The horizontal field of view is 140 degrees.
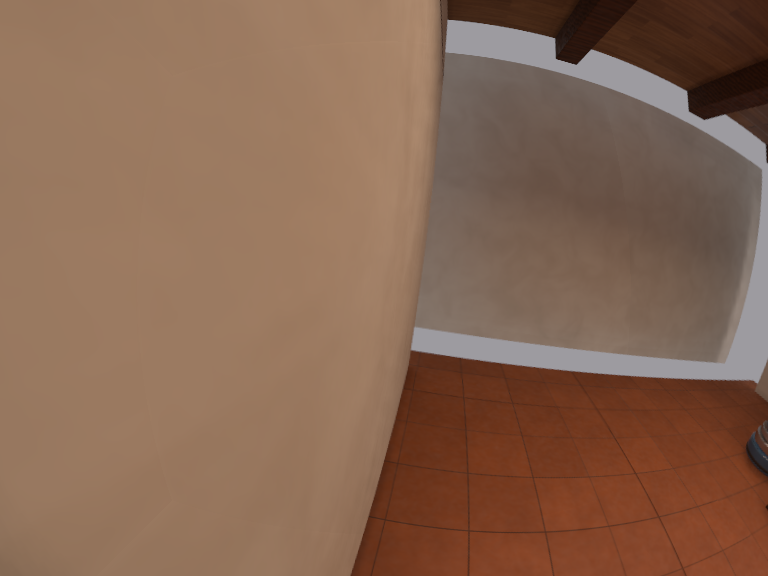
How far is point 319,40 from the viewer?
0.17 meters

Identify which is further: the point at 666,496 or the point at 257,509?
the point at 666,496

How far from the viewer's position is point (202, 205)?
0.11 m

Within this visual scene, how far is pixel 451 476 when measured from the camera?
4.858ft

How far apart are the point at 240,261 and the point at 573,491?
2006 mm

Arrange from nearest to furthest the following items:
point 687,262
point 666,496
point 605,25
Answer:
point 666,496 < point 605,25 < point 687,262

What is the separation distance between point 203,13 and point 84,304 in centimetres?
11.2

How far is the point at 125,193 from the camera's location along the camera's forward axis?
0.07m

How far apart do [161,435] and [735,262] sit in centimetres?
576.4

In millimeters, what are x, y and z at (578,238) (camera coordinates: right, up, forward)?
(2163, 550, 3003)

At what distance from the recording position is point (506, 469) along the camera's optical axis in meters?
1.52

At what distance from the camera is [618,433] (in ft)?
5.74

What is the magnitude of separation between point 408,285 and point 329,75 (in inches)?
42.78

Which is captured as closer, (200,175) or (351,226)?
(200,175)

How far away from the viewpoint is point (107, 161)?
61 mm

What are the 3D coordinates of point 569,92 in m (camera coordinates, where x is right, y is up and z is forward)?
(2.075, 2.187, 2.605)

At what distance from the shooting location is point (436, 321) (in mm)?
3537

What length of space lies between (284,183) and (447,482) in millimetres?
1724

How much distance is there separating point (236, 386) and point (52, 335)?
4.37 inches

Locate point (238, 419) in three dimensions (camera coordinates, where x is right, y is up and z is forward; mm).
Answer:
(-83, -75, 156)

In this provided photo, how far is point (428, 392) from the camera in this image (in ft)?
7.57

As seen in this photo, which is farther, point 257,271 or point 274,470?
point 274,470

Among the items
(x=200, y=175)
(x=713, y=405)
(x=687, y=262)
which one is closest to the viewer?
(x=200, y=175)
